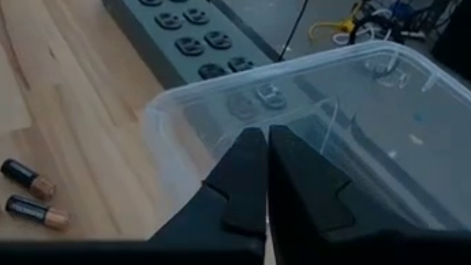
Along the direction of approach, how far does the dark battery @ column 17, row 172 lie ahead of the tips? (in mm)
215mm
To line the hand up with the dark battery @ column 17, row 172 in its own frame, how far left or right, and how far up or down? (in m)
Left by 0.173m, then down by 0.154m
